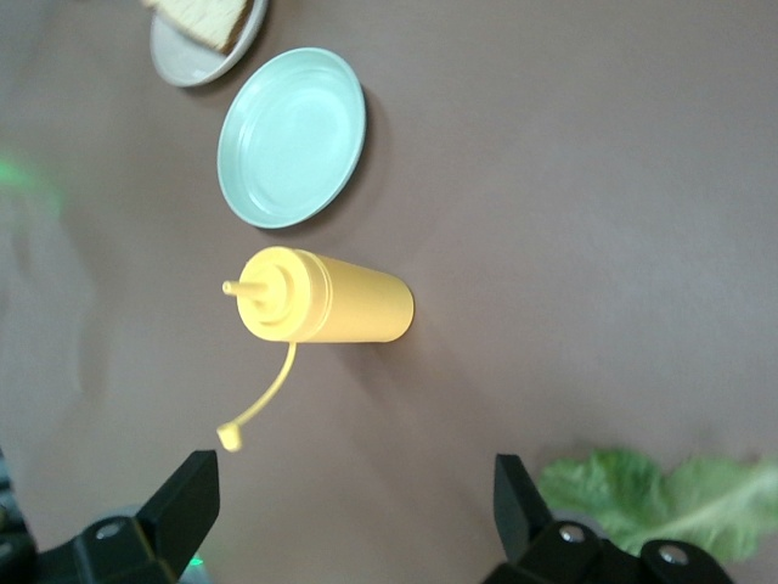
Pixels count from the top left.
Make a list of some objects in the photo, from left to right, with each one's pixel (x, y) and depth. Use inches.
white plate: [179, 60], 24.8 in
yellow squeeze bottle: [291, 296], 11.6 in
light blue plate: [292, 138], 20.6 in
green lettuce leaf: [722, 506], 11.7 in

